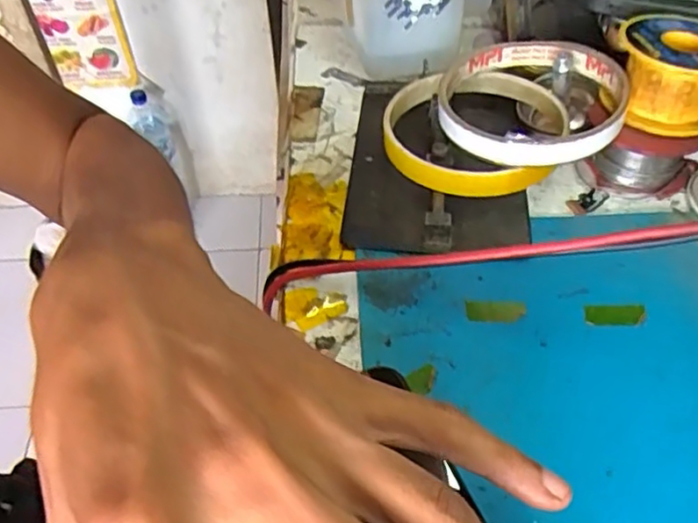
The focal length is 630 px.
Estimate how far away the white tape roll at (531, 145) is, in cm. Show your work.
Edge pixels: (436, 103), (628, 103)
Physical span ≈ 8.4 cm
Span in the image = 628 - 436 = 192 px
Depth = focal length · physical span / span in the image = 630 · 8.4 / 192 = 27.6 cm
